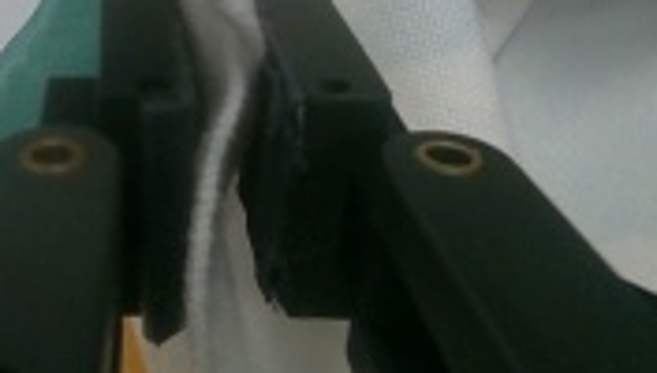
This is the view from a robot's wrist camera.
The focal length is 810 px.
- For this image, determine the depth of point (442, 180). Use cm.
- Around 8.1 centimetres.
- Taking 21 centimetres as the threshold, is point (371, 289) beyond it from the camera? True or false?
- false
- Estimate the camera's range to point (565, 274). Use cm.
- Somewhere near 7.1 centimetres.
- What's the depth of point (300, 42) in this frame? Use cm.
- Close to 9.5 centimetres.
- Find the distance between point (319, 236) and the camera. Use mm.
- That's 91 millimetres.
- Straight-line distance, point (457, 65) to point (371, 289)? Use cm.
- approx 5.3 centimetres
